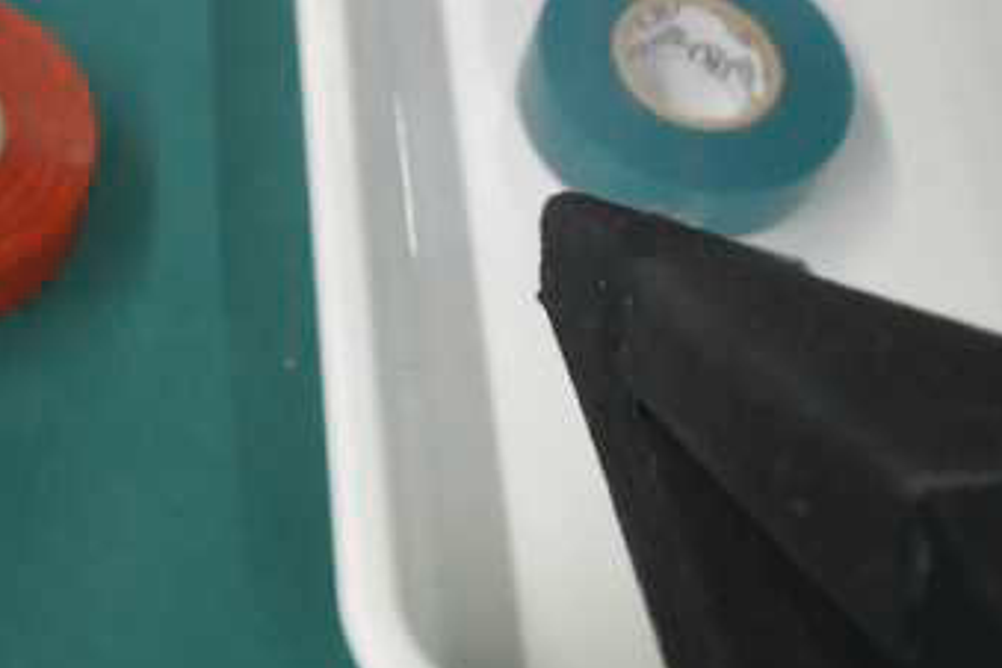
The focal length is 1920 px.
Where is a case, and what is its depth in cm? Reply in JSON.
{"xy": [338, 22], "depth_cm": 37.7}
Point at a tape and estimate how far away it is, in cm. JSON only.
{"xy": [589, 125], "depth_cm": 39.5}
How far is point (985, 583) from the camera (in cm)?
7.9
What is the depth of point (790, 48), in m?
0.411
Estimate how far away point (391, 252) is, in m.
0.391
